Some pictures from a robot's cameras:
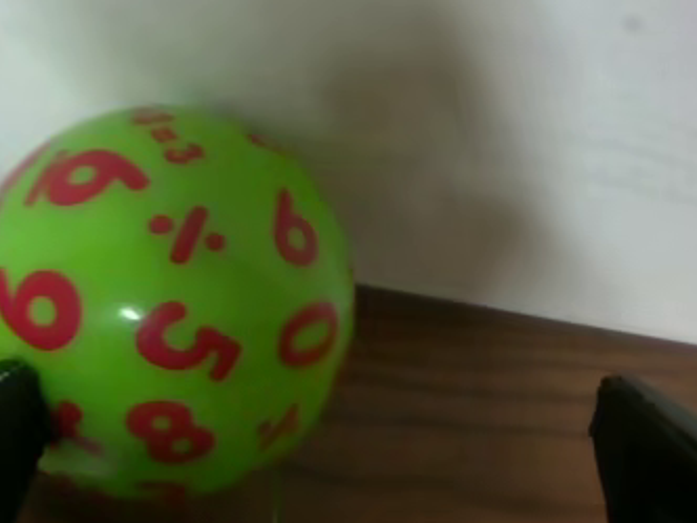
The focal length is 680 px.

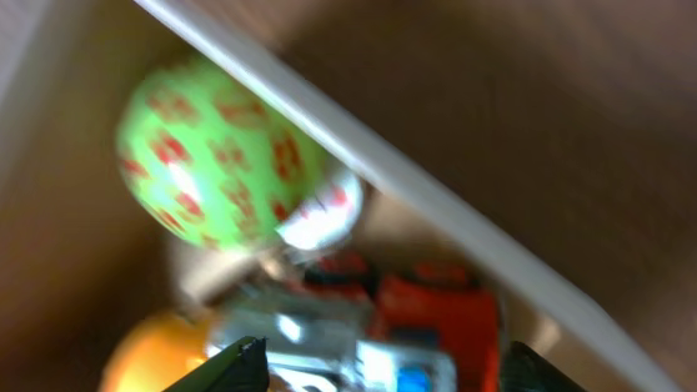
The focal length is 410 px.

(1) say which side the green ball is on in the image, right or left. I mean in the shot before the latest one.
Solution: left
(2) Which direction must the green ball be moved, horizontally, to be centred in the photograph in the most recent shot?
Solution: right
